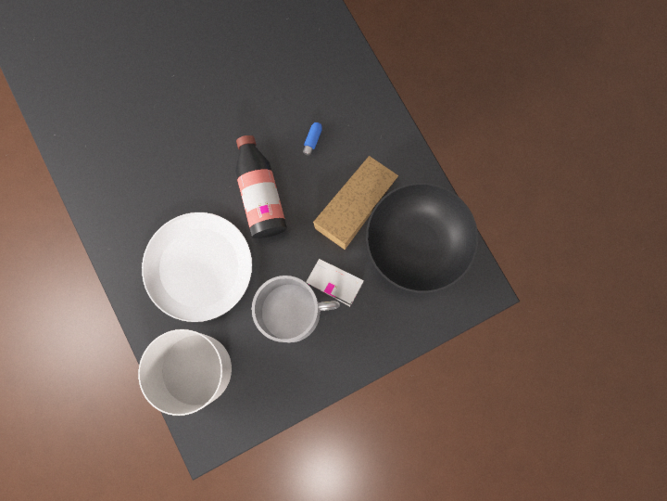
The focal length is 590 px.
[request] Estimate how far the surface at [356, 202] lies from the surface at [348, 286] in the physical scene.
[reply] Approximately 0.134 metres.
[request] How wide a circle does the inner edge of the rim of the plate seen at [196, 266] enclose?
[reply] Approximately 0.173 metres.
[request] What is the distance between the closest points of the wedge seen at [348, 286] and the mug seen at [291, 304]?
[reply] Approximately 0.006 metres.
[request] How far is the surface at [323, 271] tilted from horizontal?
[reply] Approximately 21 deg.
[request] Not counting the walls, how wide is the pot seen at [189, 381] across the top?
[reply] Approximately 0.117 metres.
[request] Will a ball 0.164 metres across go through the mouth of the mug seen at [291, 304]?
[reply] No.
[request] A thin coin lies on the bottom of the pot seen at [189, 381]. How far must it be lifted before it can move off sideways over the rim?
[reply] Approximately 0.092 metres.
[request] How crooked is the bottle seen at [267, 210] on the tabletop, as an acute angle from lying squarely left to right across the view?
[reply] Approximately 75 deg.
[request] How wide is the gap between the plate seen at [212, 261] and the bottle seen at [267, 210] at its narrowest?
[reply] Approximately 0.014 metres.
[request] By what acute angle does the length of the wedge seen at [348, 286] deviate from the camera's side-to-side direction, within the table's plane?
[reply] Approximately 29 deg.
